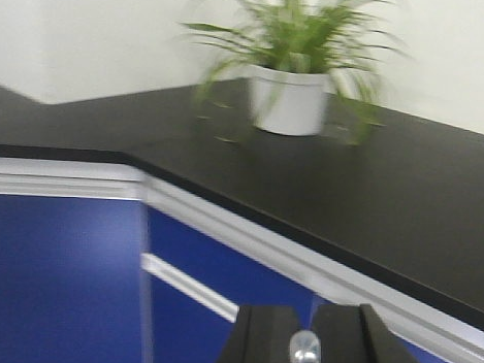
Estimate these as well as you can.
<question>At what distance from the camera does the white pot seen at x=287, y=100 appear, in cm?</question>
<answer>Roughly 101.4 cm</answer>
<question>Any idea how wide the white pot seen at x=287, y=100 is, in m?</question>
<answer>Roughly 0.158 m</answer>
